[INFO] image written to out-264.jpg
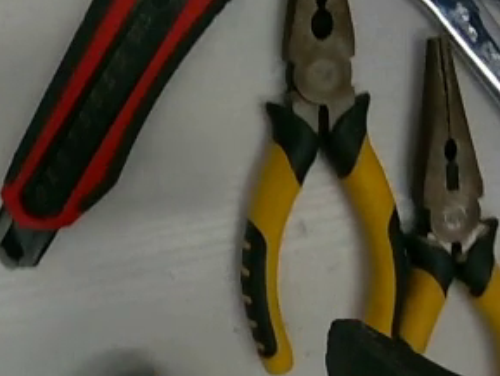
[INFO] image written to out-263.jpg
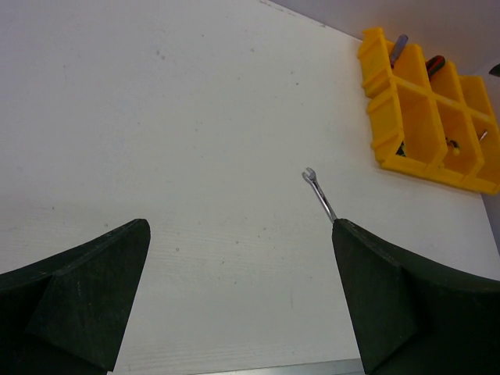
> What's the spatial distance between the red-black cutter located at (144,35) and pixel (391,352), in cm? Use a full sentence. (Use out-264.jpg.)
The 3D distance between the red-black cutter located at (144,35) and pixel (391,352) comes to 12 cm.
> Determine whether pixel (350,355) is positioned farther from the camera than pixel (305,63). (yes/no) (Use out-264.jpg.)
no
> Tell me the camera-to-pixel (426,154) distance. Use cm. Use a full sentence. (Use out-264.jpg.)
The depth of pixel (426,154) is 24 cm.
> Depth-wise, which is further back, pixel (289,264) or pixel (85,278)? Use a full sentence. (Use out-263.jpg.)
Of pixel (289,264) and pixel (85,278), the one with the larger depth is pixel (289,264).
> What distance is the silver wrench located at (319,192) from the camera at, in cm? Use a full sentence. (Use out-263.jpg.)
The silver wrench located at (319,192) appears at a camera distance of 53 cm.
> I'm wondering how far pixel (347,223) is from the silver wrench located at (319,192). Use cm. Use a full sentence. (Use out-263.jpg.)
The direct distance between the silver wrench located at (319,192) and pixel (347,223) works out to 40 cm.
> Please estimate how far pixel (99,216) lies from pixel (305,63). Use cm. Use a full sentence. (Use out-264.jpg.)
As the crow flies, pixel (99,216) to pixel (305,63) is 8 cm.
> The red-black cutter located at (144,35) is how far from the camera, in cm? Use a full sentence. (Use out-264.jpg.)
The distance from the camera to the red-black cutter located at (144,35) is 20 cm.
